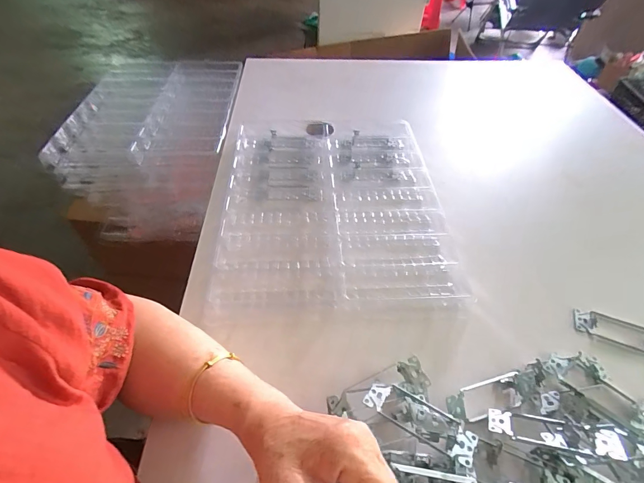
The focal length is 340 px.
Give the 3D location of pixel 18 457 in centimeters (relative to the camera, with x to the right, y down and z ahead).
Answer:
(-16.3, 11.6, 18.4)

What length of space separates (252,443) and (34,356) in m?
0.167

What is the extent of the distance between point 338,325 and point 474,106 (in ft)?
3.008

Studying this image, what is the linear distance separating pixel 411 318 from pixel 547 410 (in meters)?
0.165

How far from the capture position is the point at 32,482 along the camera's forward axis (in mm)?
184

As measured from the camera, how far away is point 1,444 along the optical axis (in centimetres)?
18.2

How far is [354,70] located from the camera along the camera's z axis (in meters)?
0.950

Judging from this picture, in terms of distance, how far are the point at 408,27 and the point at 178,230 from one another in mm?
1403

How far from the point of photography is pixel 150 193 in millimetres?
714

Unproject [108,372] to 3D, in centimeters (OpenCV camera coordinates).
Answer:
(-19.5, 11.9, 31.3)

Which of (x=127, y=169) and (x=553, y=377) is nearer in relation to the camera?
(x=553, y=377)

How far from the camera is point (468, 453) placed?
0.312 metres

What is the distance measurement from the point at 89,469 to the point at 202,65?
96.5 cm

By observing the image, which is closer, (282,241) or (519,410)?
(519,410)

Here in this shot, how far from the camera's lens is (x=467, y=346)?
421 millimetres

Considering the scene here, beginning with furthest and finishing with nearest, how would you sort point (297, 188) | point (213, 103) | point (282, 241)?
point (213, 103)
point (297, 188)
point (282, 241)

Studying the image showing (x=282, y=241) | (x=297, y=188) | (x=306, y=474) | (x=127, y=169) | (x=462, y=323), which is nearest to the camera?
(x=306, y=474)

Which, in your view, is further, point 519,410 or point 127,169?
point 127,169

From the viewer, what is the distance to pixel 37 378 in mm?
239

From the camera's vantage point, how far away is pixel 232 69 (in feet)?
2.858

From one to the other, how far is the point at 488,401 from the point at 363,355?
0.477 ft

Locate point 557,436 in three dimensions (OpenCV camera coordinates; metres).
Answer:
(0.227, 0.188, 0.331)

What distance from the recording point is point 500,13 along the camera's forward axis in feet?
6.862
